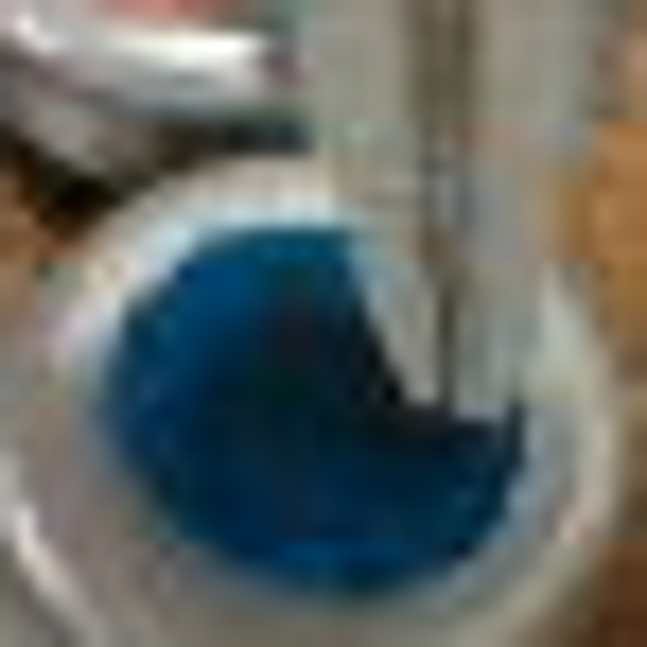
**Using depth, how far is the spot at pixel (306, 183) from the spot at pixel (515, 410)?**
3.6cm

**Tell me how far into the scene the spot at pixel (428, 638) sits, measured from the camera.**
17.5cm

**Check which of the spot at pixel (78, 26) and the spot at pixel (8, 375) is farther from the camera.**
The spot at pixel (78, 26)

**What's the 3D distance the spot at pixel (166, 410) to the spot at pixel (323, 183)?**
3.4cm

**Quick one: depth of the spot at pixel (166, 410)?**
17.9cm

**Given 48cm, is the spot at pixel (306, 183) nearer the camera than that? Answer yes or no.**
Yes

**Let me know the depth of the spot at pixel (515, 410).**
18.2cm

